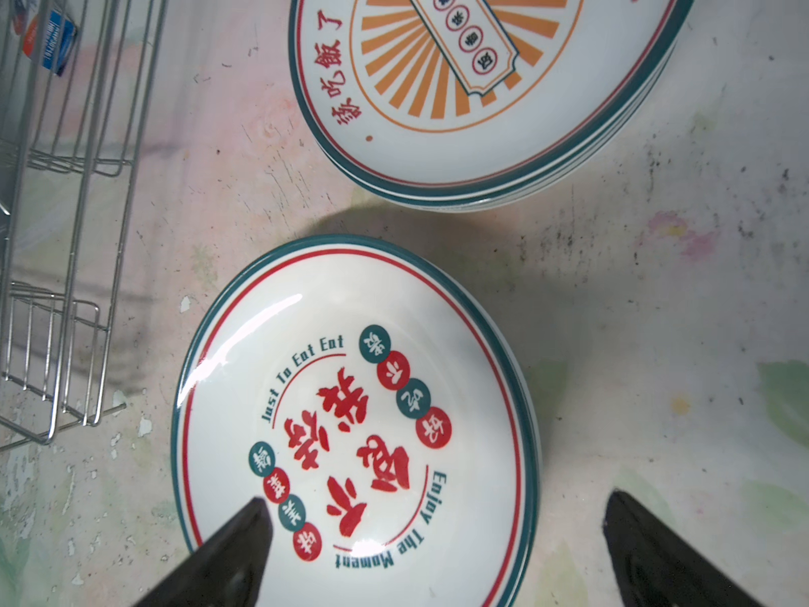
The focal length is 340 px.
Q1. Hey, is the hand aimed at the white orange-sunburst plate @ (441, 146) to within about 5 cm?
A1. no

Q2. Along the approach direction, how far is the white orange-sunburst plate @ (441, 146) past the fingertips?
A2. about 4.3 in

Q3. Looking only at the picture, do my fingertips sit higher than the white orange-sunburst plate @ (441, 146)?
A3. no

